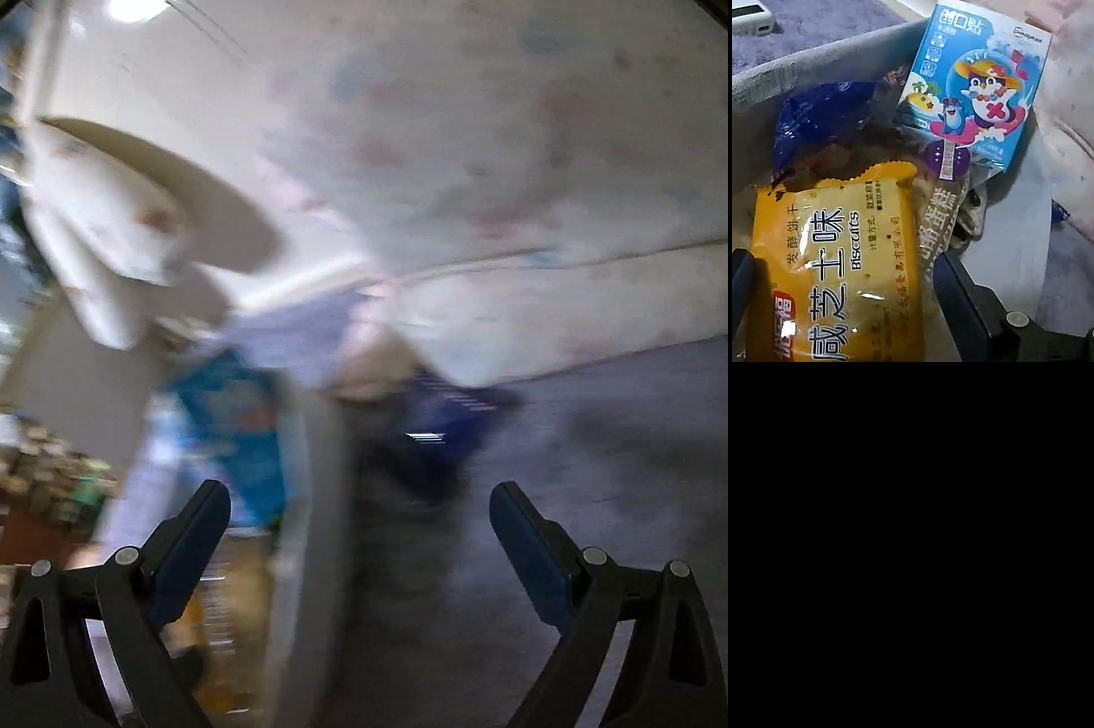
Query: In this picture, how far from the camera is the cartoon penguin at (977, 96)?
Result: 189mm
Query: Is the dark blue snack bag at (818, 117) further away from the camera than the orange biscuit pack at (839, 276)? Yes or no?
Result: yes
Query: Check the photo: how much farther is the white power bank at (732, 14) than point (1015, 323)?
Result: 174mm
